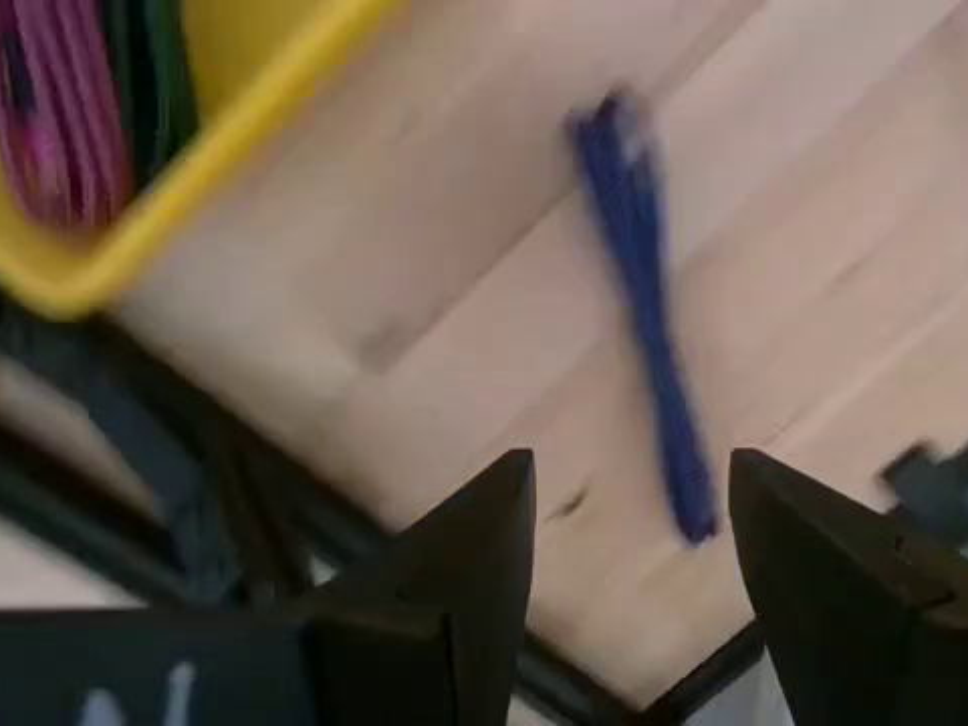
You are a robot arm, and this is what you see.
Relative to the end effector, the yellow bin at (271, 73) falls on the left.
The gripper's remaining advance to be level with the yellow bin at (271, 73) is 2.4 in.
